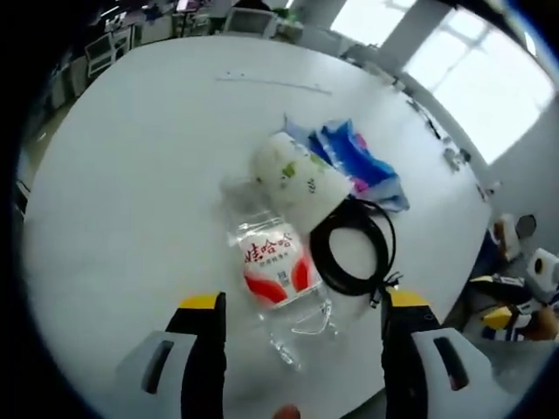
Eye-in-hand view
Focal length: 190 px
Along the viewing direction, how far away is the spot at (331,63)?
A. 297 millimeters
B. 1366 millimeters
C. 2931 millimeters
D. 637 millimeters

D. 637 millimeters

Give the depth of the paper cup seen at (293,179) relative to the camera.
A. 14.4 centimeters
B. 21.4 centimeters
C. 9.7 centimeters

A. 14.4 centimeters

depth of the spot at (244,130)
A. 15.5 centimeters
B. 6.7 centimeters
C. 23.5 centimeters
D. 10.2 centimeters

C. 23.5 centimeters

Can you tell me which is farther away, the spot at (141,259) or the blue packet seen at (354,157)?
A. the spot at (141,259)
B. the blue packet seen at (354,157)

B. the blue packet seen at (354,157)

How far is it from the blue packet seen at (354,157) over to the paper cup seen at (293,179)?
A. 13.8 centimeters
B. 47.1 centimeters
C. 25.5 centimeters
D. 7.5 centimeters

A. 13.8 centimeters

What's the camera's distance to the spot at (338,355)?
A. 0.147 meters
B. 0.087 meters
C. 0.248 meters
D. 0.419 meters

A. 0.147 meters

